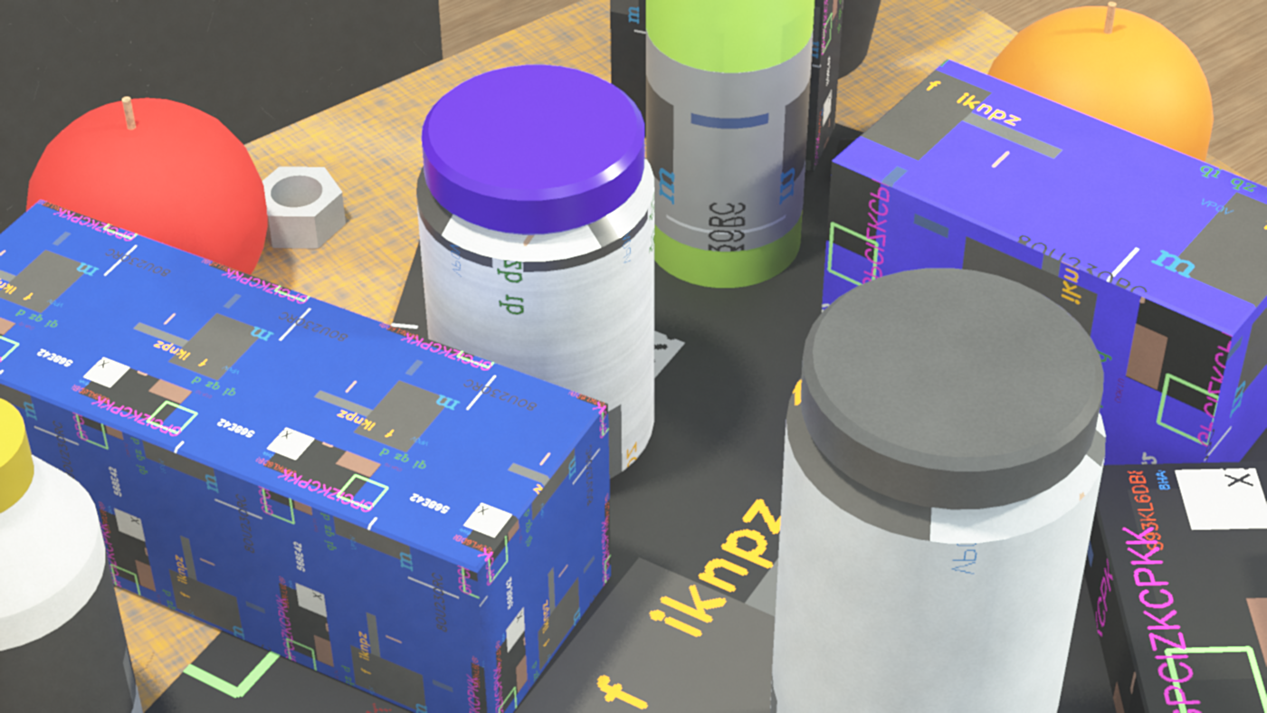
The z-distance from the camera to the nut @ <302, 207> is 745 millimeters.
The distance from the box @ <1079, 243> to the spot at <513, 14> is 1368 millimeters.
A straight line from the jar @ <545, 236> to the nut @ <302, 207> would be 167 millimeters long.
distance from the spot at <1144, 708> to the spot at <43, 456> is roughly 293 millimeters
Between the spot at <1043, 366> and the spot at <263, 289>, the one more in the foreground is the spot at <1043, 366>.
